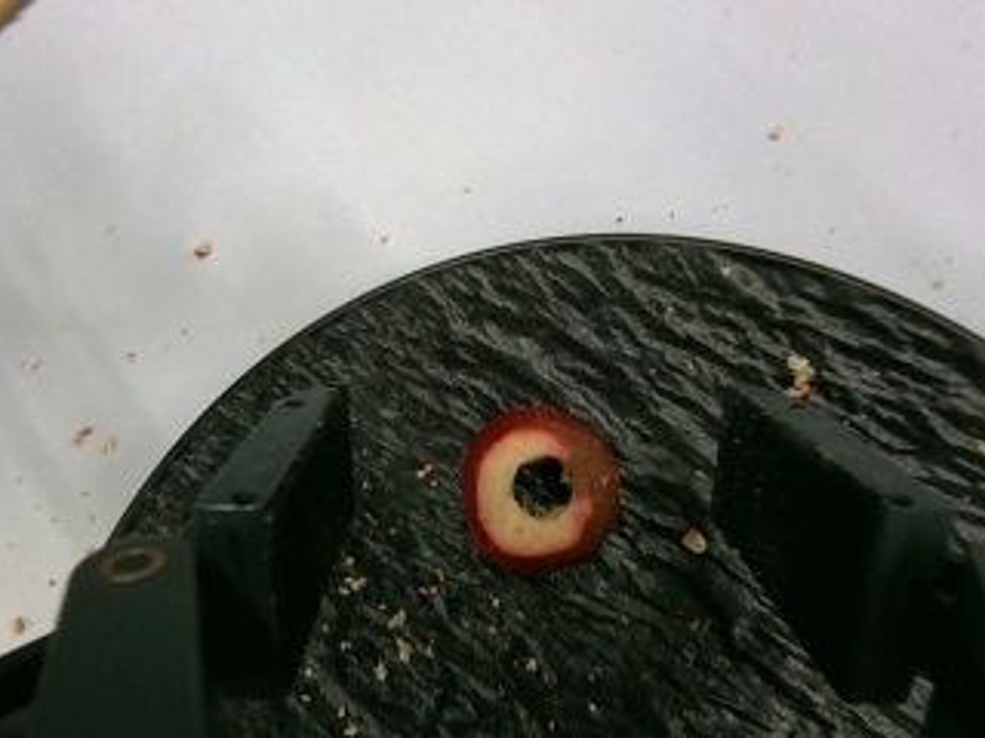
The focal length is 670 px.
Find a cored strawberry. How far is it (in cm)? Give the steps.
Location: (527, 542)
Edge pixels: (533, 407), (551, 566)
Apparent span = √((551 - 533)² + (566 - 407)²) = 160 px
Actual span ≈ 2.7 cm
Depth = focal length · actual span / apparent span = 670 · 2.7 / 160 = 11.3 cm
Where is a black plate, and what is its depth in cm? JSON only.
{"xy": [601, 327], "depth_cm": 13.2}
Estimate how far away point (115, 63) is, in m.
0.194
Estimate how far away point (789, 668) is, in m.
0.119
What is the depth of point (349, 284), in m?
0.163
